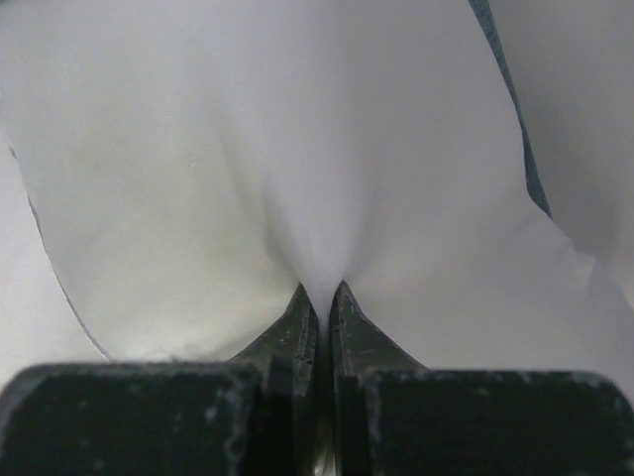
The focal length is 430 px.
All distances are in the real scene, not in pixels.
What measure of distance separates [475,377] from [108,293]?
21.2 cm

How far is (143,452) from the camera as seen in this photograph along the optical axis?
3.0cm

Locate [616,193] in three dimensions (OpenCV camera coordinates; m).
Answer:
(0.289, -0.043, 0.401)

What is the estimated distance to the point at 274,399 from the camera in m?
0.042

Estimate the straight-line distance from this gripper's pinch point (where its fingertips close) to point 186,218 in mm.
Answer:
87

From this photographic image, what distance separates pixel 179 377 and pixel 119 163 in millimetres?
203

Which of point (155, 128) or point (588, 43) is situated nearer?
point (155, 128)

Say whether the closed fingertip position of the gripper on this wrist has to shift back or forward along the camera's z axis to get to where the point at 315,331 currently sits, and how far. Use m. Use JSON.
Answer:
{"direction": "back", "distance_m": 0.052}

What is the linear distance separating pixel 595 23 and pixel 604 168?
0.136 m

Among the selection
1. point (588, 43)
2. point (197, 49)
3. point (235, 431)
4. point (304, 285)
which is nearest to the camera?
point (235, 431)

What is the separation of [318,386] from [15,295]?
0.462 m

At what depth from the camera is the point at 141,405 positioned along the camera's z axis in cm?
3.2

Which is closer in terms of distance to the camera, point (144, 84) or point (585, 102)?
point (144, 84)

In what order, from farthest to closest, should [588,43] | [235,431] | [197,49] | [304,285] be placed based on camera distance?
1. [588,43]
2. [197,49]
3. [304,285]
4. [235,431]

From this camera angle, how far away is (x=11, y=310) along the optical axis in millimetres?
438

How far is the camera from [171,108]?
0.665 feet

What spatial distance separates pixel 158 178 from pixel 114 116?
4.0cm

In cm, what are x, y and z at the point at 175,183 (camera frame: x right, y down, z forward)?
(-6.7, -2.6, 20.3)

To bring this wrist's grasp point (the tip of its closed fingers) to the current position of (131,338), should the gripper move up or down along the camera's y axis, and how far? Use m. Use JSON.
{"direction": "down", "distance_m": 0.030}

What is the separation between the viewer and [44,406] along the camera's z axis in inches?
1.28

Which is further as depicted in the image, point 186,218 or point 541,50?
point 541,50

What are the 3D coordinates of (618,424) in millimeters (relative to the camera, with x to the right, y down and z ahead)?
(22, 14, 30)

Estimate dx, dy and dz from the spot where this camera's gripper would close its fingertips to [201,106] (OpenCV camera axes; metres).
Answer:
(-0.056, -0.079, 0.048)

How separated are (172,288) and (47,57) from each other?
0.139 meters

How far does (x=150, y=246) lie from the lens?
0.676 feet

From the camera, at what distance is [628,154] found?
0.398 meters

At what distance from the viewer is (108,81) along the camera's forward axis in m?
0.212
